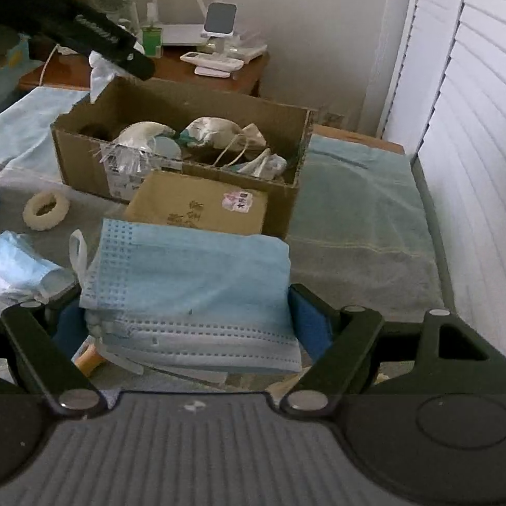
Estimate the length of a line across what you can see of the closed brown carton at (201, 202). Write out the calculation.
Physical span ≈ 9.4 cm
Edges: (134, 195), (267, 210)
Apparent span = √((267 - 134)² + (210 - 195)²) = 134 px
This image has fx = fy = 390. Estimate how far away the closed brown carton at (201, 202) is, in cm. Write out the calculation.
Depth = focal length · physical span / apparent span = 390 · 9.4 / 134 = 27.4 cm
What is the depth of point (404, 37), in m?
0.758
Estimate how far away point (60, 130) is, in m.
0.329
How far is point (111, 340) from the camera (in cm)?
10.9
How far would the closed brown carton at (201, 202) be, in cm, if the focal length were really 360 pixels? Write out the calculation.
Depth = focal length · physical span / apparent span = 360 · 9.4 / 134 = 25.3 cm
